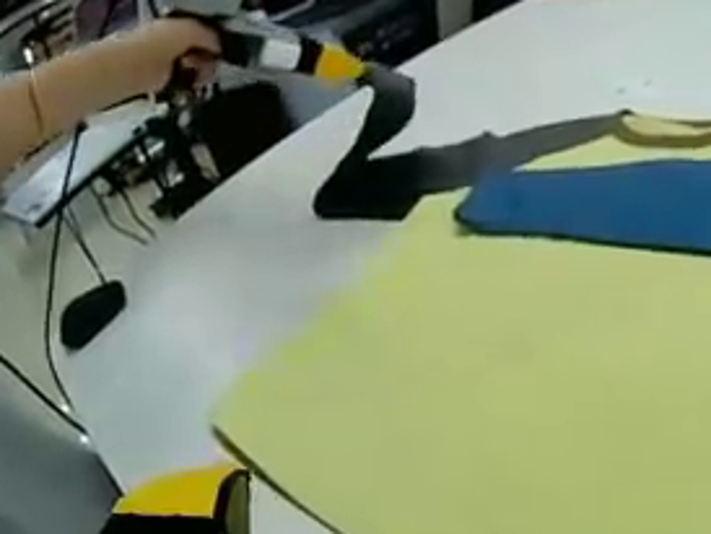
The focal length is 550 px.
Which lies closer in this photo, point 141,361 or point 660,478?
point 660,478

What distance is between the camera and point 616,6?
0.840m

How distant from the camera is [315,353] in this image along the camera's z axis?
0.369 meters

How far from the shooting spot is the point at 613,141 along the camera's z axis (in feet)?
1.412

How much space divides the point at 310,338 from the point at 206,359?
0.099m

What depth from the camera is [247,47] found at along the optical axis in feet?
1.329

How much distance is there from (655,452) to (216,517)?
19.3 centimetres

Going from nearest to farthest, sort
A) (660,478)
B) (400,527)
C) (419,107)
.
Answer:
(660,478)
(400,527)
(419,107)

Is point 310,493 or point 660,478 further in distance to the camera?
point 310,493

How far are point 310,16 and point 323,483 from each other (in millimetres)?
2561

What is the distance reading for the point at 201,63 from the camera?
41.9 centimetres

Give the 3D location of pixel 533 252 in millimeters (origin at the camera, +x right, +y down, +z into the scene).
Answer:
(120, -9, 357)

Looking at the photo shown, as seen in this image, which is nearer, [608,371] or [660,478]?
[660,478]

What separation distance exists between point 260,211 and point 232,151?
2417 millimetres

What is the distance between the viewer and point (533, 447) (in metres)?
0.239

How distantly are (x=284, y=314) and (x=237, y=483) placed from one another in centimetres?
31.4

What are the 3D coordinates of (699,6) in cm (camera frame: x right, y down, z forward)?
(54.2, -44.6, 70.4)

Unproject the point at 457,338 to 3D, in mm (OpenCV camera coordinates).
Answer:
(60, 43, 322)

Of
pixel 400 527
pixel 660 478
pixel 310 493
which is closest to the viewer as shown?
pixel 660 478

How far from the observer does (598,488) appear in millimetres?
206

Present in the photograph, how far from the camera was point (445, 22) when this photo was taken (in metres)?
2.355

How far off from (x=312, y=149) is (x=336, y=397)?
0.460 m

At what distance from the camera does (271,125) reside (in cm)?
268.9
